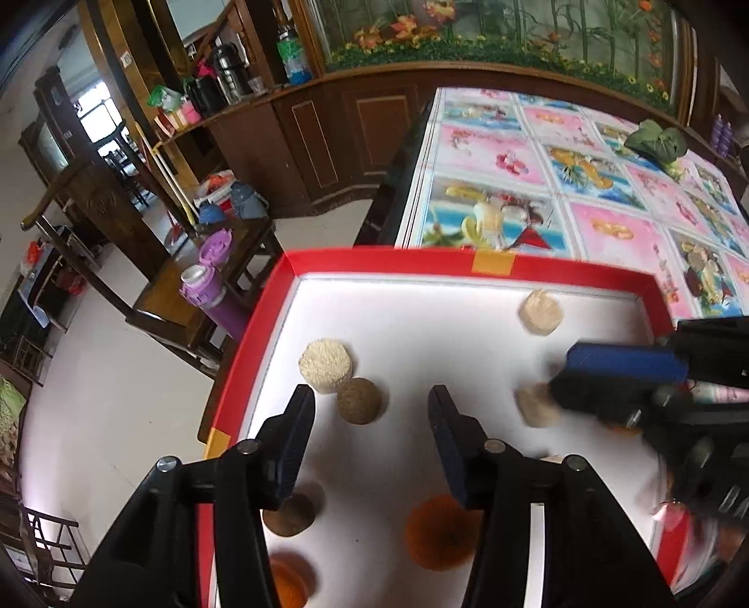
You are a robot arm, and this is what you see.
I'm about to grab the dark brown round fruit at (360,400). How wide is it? ~0.9 inches
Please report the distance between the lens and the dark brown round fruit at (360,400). ~5.2 inches
